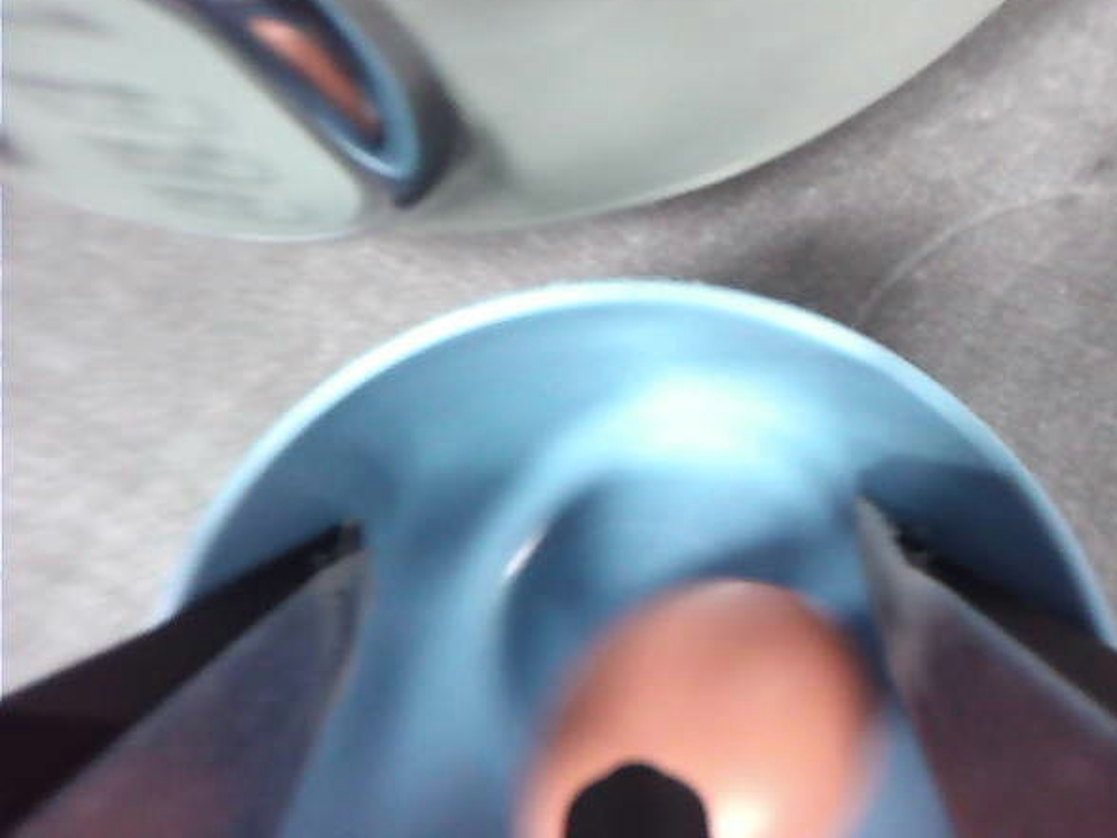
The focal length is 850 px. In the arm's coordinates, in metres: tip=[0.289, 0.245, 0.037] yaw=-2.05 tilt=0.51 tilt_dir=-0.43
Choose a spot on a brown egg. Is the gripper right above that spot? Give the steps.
Brown egg: at (728, 686)
Spot straight below the gripper: (623, 541)
Error right in the picture ≈ 0.015 m
Error up in the picture ≈ -0.018 m
Picture right, in the arm's axes = (cos(yaw), sin(yaw)) = (cos(-2.05), sin(-2.05)) = (-0.461, -0.887)
Picture up, in the arm's axes = (-sin(yaw), cos(yaw)) = (0.887, -0.461)
Move = error right × picture right + error up × picture up = 0.015 × (-0.461, -0.887) + (-0.018) × (0.887, -0.461) = (-0.023, -0.005) m
New position = tip + move = (0.289, 0.245) + (-0.023, -0.005) = (0.266, 0.240) m
Length of the move = √((-0.023)² + (-0.005)²) = 0.024 m
Lined up (within 0.02 m)? 0.024 ≥ 0.02, so no
